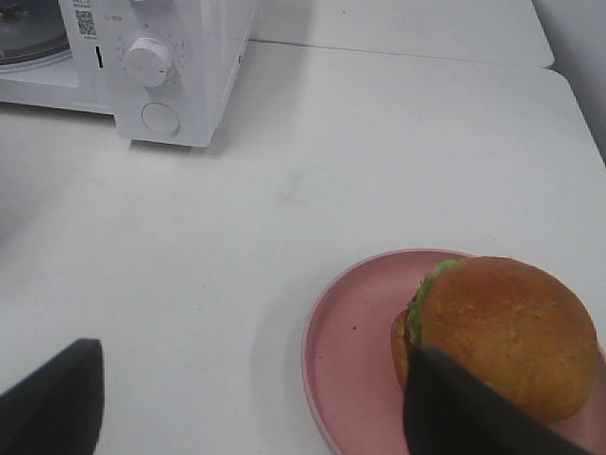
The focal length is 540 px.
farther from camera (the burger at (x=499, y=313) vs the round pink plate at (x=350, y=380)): round pink plate
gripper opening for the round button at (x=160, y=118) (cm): 3.6
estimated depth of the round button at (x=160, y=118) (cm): 50.9
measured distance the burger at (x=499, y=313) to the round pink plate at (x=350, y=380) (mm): 113
